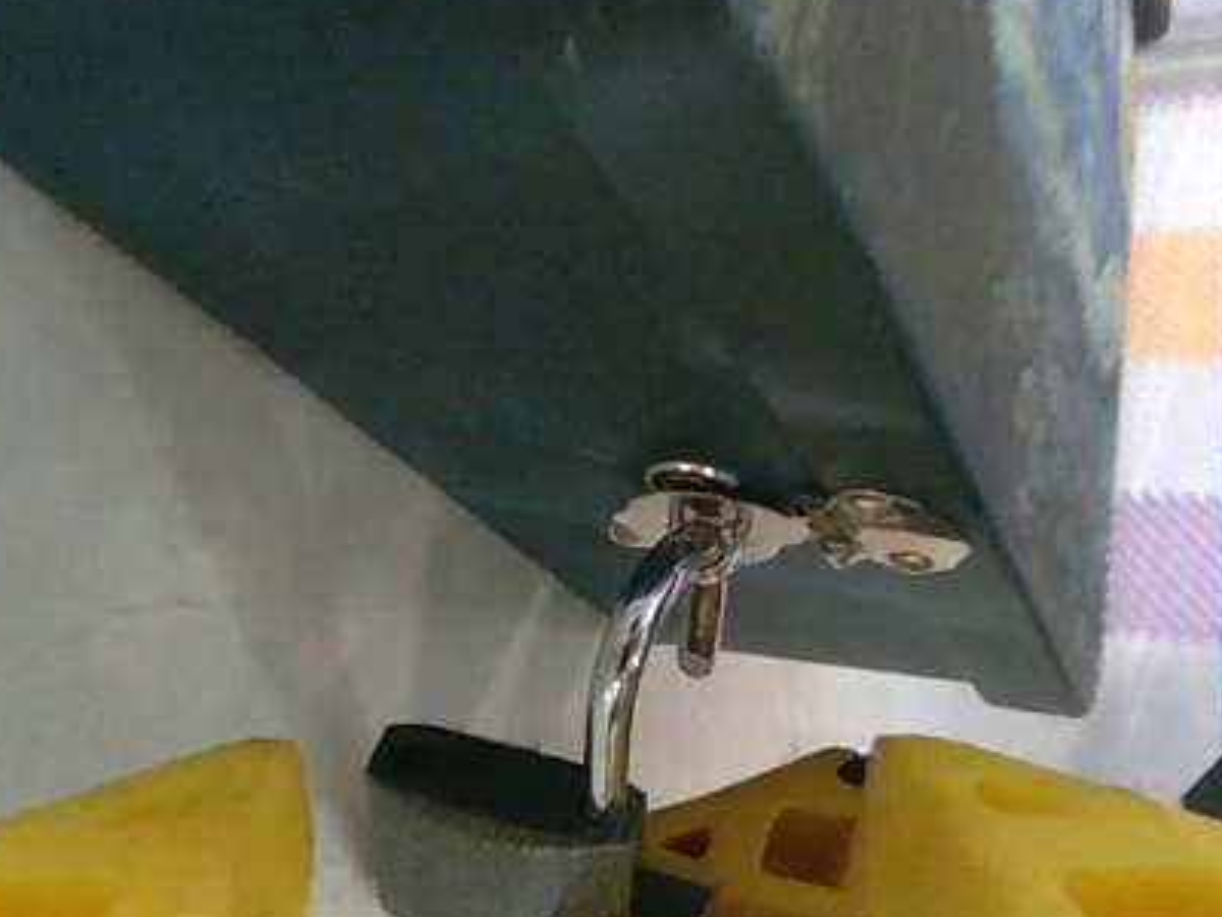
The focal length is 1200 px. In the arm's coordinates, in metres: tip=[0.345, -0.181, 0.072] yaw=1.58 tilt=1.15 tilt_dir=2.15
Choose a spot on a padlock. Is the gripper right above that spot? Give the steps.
Padlock: at (502, 845)
Going straight down, the gripper lands at: (118, 732)
Offset right in the image ≈ 0.031 m
Offset up in the image ≈ -0.017 m
Image right, in the arm's axes = (cos(yaw), sin(yaw)) = (cos(1.58), sin(1.58)) = (-0.009, 1.000)
Image up, in the arm's axes = (-sin(yaw), cos(yaw)) = (-1.000, -0.009)
Move = offset right * image right + offset up * image up = 0.031 * (-0.009, 1.000) + (-0.017) * (-1.000, -0.009) = (0.017, 0.031) m
Goal = tip + move = (0.345, -0.181) + (0.017, 0.031) = (0.362, -0.150) m
Length of the move = sqrt(0.017^2 + 0.031^2) = 0.035 m
Lined up (within 0.02 m)? 0.035 >= 0.02, so no
